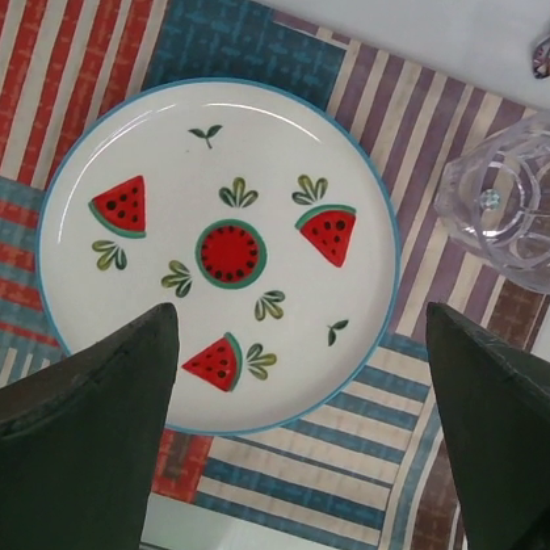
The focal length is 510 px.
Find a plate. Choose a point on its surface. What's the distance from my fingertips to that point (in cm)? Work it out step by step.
Where the fingertips would meet: pixel (300, 316), depth ≈ 14.9 cm
Plate: pixel (215, 198), depth ≈ 30.0 cm
Ahead = object depth − fingertip depth = 30.0 − 14.9 = 15.1 cm
Right of the fingertips ≈ -5.2 cm
Down from the fingertips ≈ -5.0 cm
Distance = √(ahead² + right² + down²) = √(15.1² + (-5.2)² + (-5.0)²) = 16.7 cm
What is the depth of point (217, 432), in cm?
30.3
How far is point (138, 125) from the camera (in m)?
0.286
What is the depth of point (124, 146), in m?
0.289
